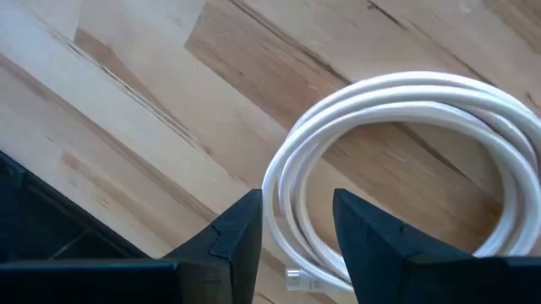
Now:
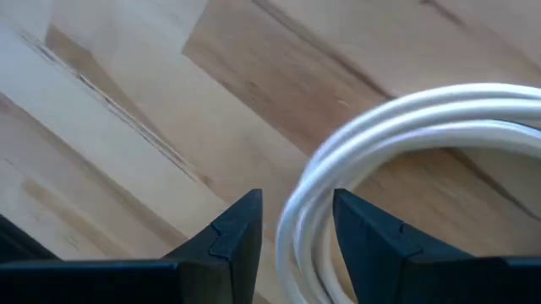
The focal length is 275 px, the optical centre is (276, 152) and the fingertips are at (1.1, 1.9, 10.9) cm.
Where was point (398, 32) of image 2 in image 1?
[353, 30]
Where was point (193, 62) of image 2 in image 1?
[194, 55]
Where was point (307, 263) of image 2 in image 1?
[288, 214]
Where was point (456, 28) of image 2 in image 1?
[397, 27]
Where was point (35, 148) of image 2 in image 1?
[70, 127]
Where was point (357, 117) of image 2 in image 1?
[324, 98]
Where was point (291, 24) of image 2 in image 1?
[268, 25]
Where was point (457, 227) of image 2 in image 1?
[406, 185]
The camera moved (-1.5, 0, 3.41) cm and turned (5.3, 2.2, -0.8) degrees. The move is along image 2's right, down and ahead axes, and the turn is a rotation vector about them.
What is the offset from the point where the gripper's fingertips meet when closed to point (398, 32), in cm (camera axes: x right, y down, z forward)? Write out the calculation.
Match in image 1: (353, 30)
Lens distortion: small
With the camera's turn undone = (353, 30) rotated by (-5.3, -2.2, 0.8) degrees = (341, 61)
Shift in x = 341 - 398 = -57 px
Pixels from centre = 341 - 276 = 65 px
Depth = (focal length · move right - pixels from centre · move ahead) / shift = (275 · (-1.5) - 65 · 3.41) / (-57) = (-412.5 - 221.65) / (-57) = -634.15 / (-57) = 11.1 cm
Right of the camera = (x - centre x) · depth / focal length = (398 - 276) · 11.1 / 275 = 4.9 cm
Down from the camera = (y - centre y) · depth / focal length = (32 - 152) · 11.1 / 275 = -4.8 cm
Offset = (right, down, depth) - fingertips = (4.9, -4.8, 11.1) - (1.1, 1.9, 10.9) = (3.8, -6.7, 0.2) cm
Between the fingers? no
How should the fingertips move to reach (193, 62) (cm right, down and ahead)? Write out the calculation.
Match in image 1: (194, 55)
Lens distortion: small
With the camera's turn undone = (194, 55) rotated by (-5.3, -2.2, 0.8) degrees = (186, 81)
Shift in y = 81 - 62 = 19 px
Pixels from centre = 81 - 152 = -71 px
Depth = (focal length · move down - pixels from centre · move ahead) / shift = (275 · 0 - (-71) · 3.41) / 19 = (0 - (-242.11)) / 19 = 242.11 / 19 = 12.7 cm
Right of the camera = (x - centre x) · depth / focal length = (193 - 276) · 12.7 / 275 = -3.8 cm
Down from the camera = (y - centre y) · depth / focal length = (62 - 152) · 12.7 / 275 = -4.2 cm
Offset = (right, down, depth) - fingertips = (-3.8, -4.2, 12.7) - (1.1, 1.9, 10.9) = (-4.9, -6.1, 1.8) cm
Between the fingers? no
